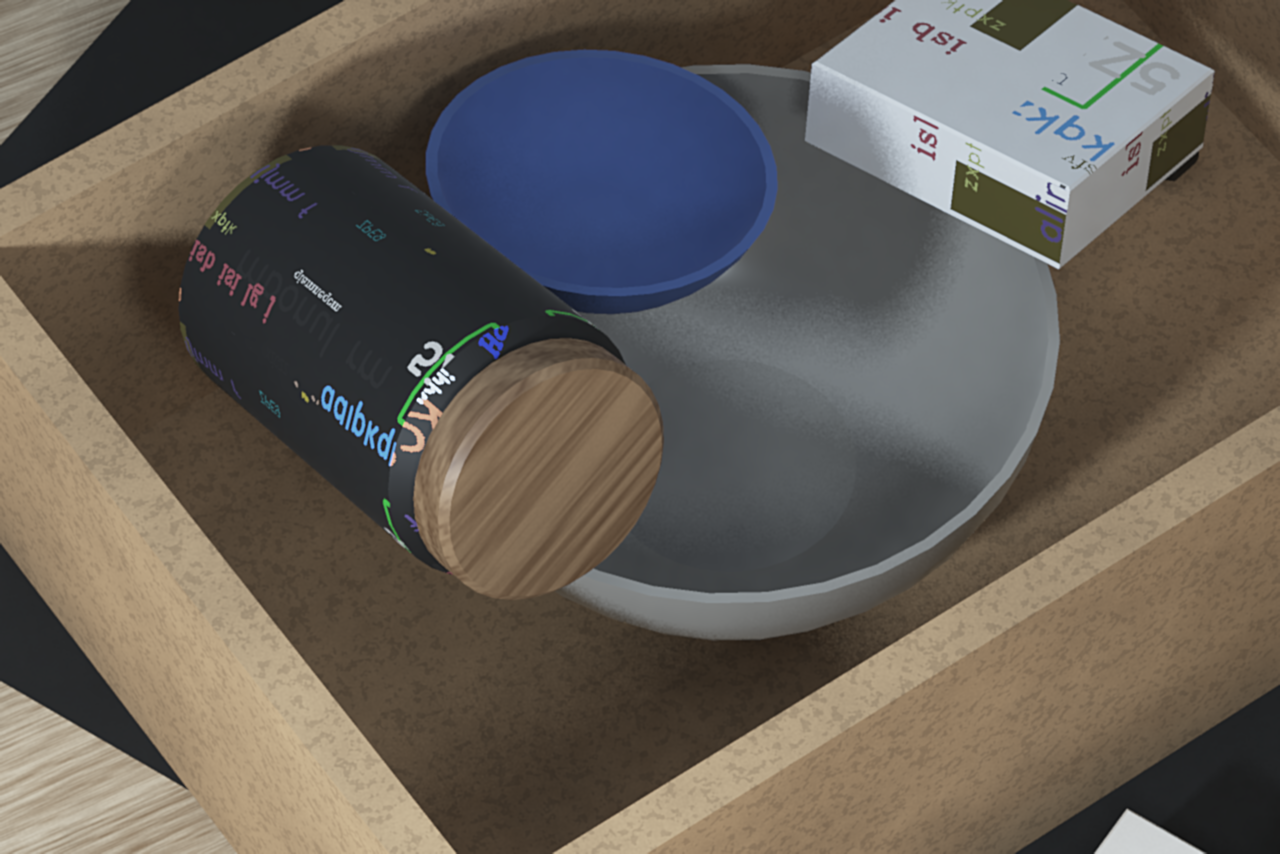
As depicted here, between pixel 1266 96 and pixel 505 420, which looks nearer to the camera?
pixel 505 420

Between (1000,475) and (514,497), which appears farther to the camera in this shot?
(1000,475)

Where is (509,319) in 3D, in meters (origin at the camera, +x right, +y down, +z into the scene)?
(-0.032, -0.026, 1.316)

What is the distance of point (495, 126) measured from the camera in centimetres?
145.5

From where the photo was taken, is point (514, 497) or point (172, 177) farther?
point (172, 177)

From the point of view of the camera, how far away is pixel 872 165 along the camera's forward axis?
56.68 inches

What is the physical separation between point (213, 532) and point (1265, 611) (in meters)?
0.290

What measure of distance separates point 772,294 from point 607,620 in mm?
111

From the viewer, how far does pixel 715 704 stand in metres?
1.443

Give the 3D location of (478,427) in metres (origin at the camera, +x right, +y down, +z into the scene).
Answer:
(-0.039, 0.000, 1.298)

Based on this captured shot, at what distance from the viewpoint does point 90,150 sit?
140.4 centimetres

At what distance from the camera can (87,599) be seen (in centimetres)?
142.3

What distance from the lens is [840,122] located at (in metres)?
1.439

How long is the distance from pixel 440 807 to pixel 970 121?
0.230 m

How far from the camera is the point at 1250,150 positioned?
5.070 feet

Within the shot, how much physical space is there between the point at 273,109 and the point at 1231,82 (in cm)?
29.4

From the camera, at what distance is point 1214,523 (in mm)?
1347
